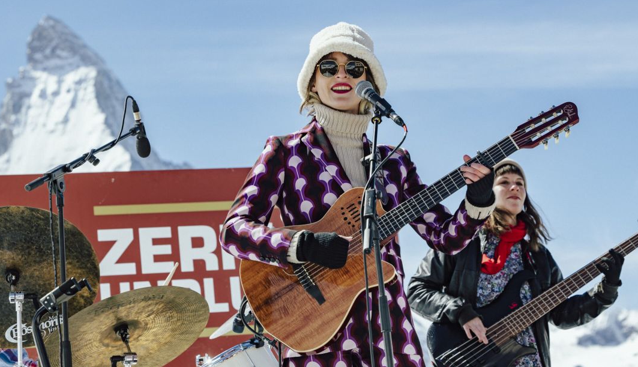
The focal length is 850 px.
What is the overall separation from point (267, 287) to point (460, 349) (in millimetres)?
1592

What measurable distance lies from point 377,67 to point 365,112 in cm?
19

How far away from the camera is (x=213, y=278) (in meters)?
5.98

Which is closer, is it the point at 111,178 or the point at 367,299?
the point at 367,299

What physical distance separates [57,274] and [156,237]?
1895 millimetres

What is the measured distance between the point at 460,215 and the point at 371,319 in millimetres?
558

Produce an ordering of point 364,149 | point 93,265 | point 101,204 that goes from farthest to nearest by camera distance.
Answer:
1. point 101,204
2. point 93,265
3. point 364,149

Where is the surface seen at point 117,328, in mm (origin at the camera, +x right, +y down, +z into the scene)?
(-935, 673, 3968)

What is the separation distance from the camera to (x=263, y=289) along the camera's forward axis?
327 cm

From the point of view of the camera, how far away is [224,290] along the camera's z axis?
596cm

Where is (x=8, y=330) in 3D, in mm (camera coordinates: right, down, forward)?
(-1494, 705, 4109)

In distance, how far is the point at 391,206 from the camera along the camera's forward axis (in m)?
3.35

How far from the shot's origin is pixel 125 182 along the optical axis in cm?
603

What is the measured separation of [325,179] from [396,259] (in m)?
0.41

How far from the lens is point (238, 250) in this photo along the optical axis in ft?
10.4

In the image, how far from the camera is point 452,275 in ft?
15.3

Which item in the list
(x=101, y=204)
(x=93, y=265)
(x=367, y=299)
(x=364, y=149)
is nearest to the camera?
(x=367, y=299)

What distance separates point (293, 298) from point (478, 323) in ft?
5.05

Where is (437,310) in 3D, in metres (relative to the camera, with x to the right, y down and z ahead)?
(0.63, 0.68, 4.53)

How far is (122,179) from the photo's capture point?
19.8ft

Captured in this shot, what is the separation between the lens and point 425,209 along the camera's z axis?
10.9 ft

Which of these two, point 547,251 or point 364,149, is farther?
point 547,251

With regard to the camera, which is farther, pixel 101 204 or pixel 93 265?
pixel 101 204
